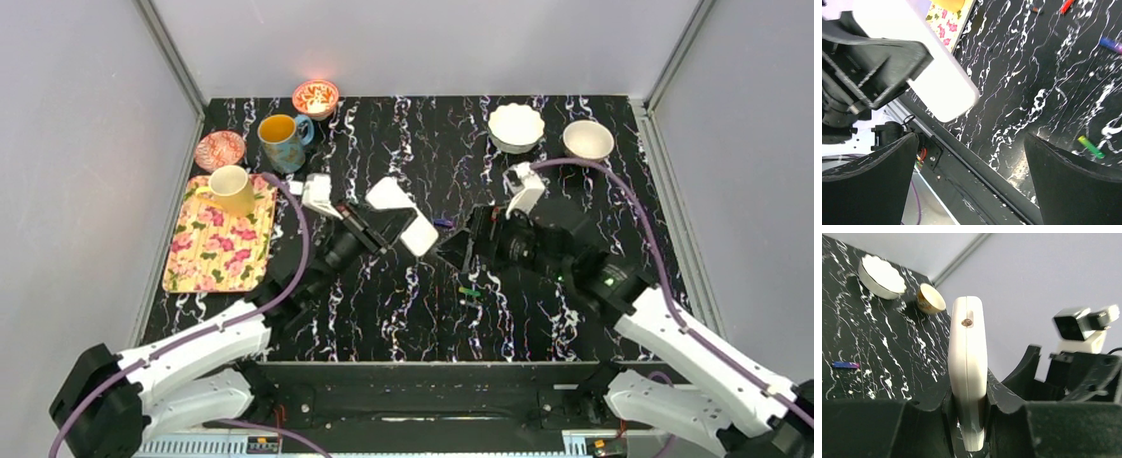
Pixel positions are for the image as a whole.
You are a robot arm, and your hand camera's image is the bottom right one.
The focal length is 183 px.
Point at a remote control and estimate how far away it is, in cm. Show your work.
Position in the image: (968, 350)
Opposite edges: (948, 373), (986, 373)
Size in pixels = 986 − 948 = 38 px
True size ≈ 1.7 cm
Depth = focal length × true size / size in pixels = 183 × 1.7 / 38 = 8.2 cm
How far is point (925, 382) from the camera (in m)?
0.486
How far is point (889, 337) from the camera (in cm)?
47.1
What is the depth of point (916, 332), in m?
0.569
